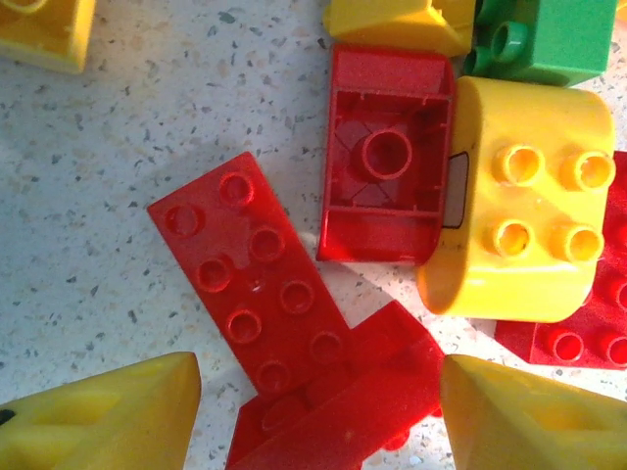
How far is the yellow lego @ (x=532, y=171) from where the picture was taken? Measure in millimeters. Approximately 82 millimeters
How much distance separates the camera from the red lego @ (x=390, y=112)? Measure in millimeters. Approximately 100 millimeters
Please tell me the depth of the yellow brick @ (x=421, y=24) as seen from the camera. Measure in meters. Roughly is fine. Approximately 0.09 meters
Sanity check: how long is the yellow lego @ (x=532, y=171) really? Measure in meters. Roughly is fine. Approximately 0.06 meters
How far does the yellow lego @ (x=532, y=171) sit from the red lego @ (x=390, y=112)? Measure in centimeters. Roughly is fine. Approximately 4 centimeters
